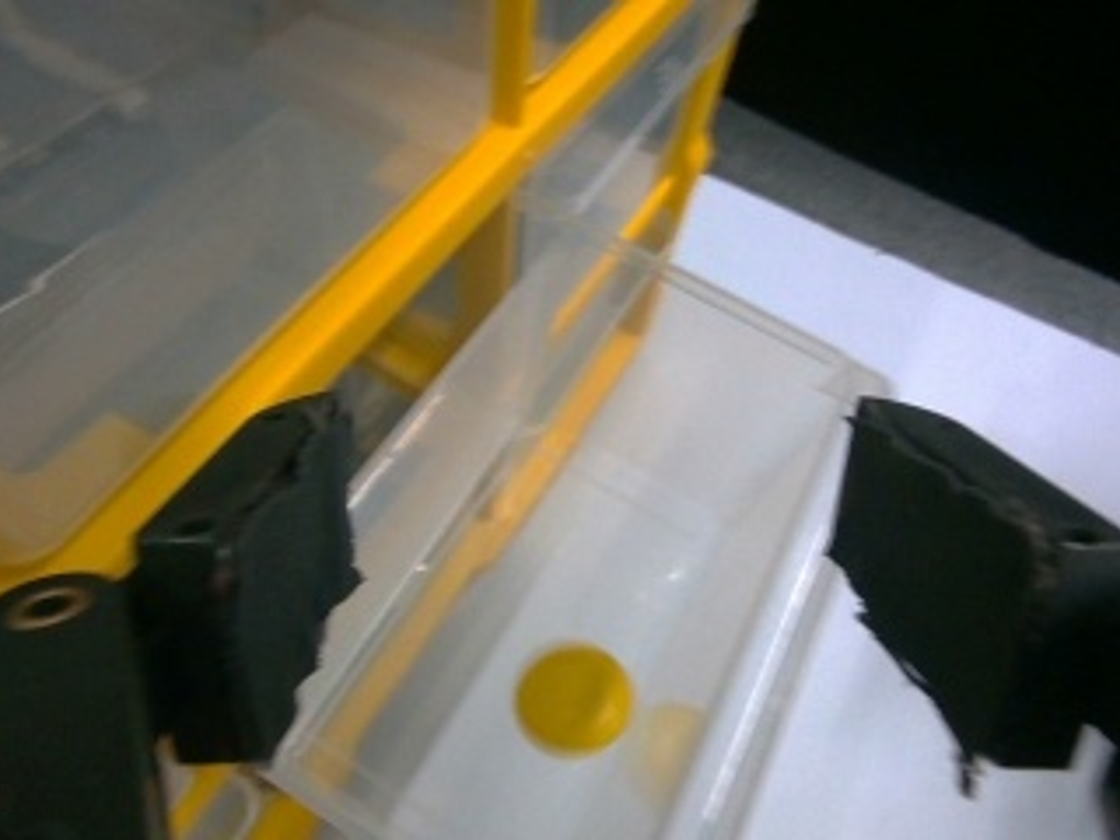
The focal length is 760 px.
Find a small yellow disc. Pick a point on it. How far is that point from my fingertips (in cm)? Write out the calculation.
Where the fingertips would meet: pixel (590, 471), depth ≈ 11.4 cm
Small yellow disc: pixel (575, 698), depth ≈ 17.7 cm
Forward = object depth − fingertip depth = 17.7 − 11.4 = 6.3 cm
Right of the fingertips ≈ 0.2 cm
Down from the fingertips ≈ 5.7 cm
Distance = √(forward² + right² + down²) = √(6.3² + 0.2² + 5.7²) = 8.5 cm
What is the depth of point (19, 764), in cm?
4.8
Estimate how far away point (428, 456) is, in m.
0.155
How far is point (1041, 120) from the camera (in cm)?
119.4
